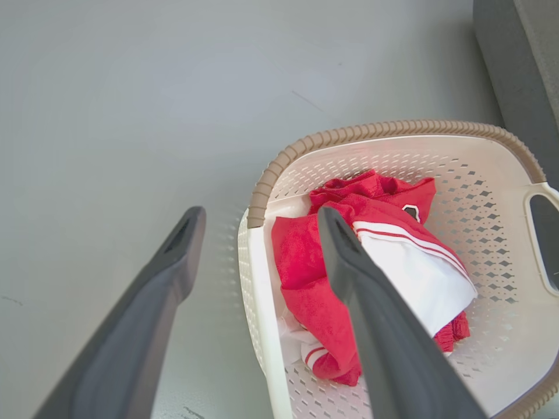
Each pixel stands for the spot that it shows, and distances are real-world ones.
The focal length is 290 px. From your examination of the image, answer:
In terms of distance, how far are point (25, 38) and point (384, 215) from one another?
0.385 m

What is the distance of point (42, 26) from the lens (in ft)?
0.811

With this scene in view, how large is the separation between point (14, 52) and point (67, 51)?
0.047 m

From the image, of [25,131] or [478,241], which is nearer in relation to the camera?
[25,131]

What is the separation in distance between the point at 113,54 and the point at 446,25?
0.531 metres

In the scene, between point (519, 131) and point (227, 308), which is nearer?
point (227, 308)

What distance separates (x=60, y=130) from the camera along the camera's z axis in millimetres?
243

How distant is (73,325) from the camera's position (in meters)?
0.228

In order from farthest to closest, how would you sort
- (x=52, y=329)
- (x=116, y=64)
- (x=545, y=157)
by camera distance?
1. (x=545, y=157)
2. (x=116, y=64)
3. (x=52, y=329)

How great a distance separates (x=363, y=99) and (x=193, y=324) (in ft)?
1.155

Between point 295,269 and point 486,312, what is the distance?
19.1 cm

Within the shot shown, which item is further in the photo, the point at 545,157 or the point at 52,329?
the point at 545,157

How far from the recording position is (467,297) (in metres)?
0.264

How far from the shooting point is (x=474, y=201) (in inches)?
11.67

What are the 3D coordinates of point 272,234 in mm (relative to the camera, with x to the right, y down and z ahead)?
(-7, 23, 258)

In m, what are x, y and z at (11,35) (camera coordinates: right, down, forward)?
(-0.261, -0.170, 0.234)

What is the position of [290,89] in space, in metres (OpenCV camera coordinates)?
(0.014, -0.152, 0.354)

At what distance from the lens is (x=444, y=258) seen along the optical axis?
0.875ft

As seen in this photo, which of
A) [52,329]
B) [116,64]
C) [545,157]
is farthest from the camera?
[545,157]

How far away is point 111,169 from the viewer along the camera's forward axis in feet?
0.845

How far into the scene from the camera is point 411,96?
43.1 cm

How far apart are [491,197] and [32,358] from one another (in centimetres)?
43.7

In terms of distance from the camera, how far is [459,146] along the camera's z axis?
0.266m
